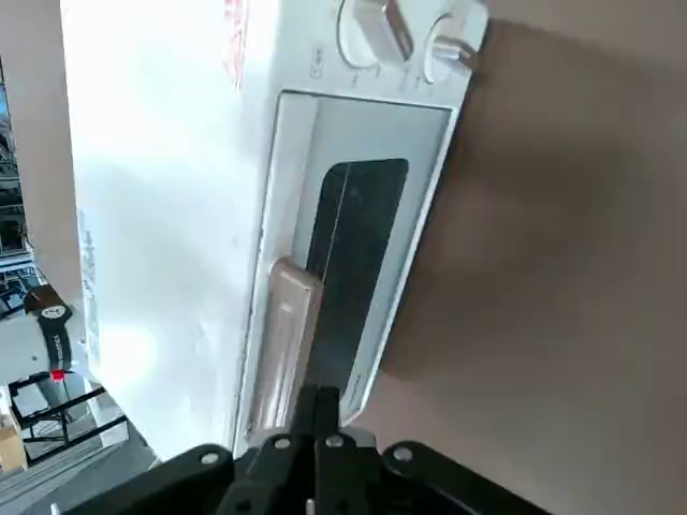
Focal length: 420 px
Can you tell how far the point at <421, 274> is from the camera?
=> About 0.372 metres
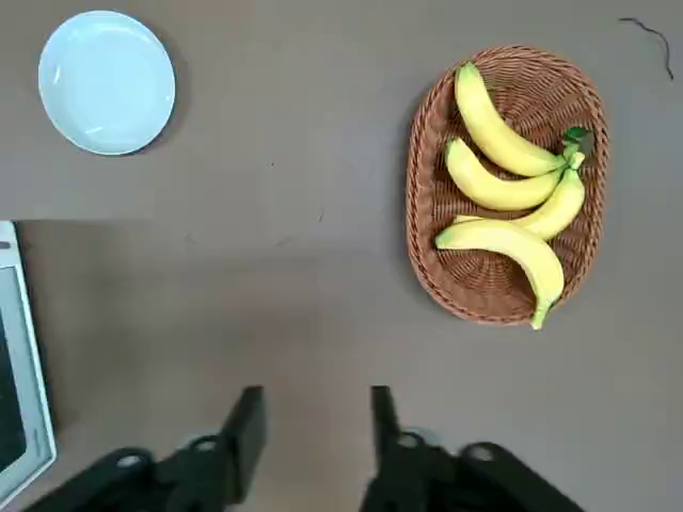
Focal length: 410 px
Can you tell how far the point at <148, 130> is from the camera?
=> About 0.569 metres
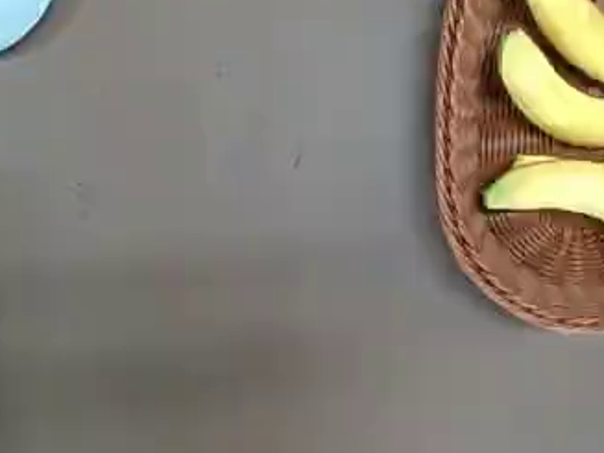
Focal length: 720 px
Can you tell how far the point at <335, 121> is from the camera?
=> About 0.620 metres
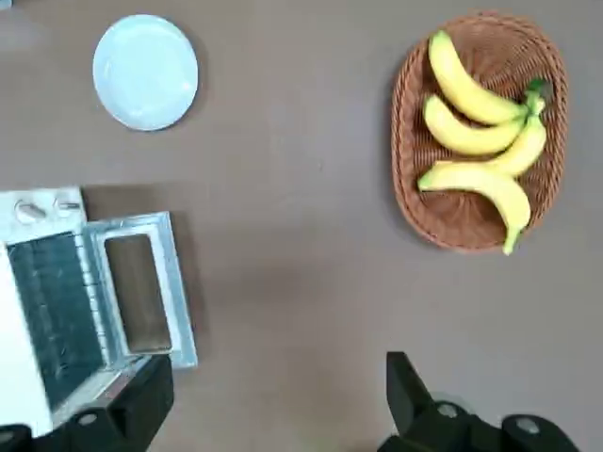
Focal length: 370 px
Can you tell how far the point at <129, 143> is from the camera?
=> About 0.653 metres
